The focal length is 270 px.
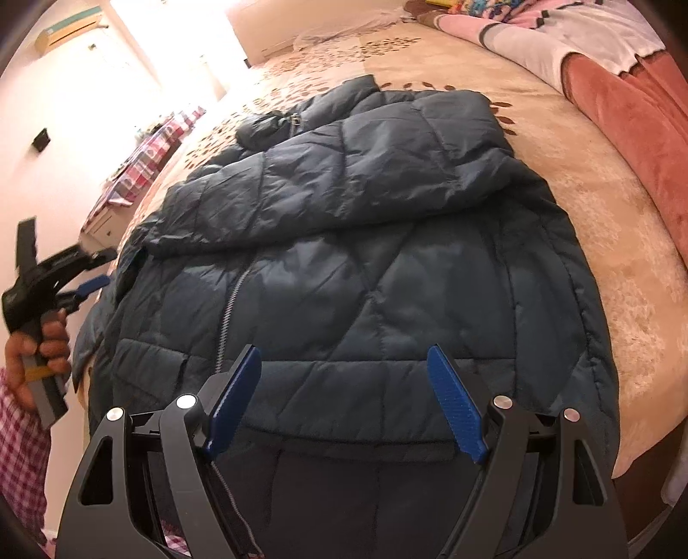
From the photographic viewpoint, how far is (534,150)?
0.210 metres

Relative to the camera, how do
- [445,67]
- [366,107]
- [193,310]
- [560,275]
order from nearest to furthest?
[560,275] → [193,310] → [366,107] → [445,67]

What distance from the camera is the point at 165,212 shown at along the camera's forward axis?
0.969 feet

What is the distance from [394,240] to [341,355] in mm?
87

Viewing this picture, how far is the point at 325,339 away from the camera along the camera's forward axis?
0.521 feet

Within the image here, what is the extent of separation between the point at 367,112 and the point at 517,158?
0.574 ft

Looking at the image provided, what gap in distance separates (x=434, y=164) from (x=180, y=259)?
26.9 centimetres

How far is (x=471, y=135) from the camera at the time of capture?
0.182 meters

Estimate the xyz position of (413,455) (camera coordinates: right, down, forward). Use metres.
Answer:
(0.036, 0.086, 0.113)

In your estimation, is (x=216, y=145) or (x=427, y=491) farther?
(x=216, y=145)

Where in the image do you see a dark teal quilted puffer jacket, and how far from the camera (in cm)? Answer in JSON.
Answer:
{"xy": [366, 266], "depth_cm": 17.8}

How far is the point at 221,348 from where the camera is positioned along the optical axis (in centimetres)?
17.5

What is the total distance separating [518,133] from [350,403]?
33.1 cm

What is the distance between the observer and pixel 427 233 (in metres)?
0.177

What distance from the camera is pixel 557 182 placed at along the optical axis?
18.4 cm

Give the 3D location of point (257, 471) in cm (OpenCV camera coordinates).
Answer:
(-5.3, 11.5, 13.0)

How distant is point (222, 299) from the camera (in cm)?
20.2

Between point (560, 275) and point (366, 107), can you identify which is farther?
point (366, 107)
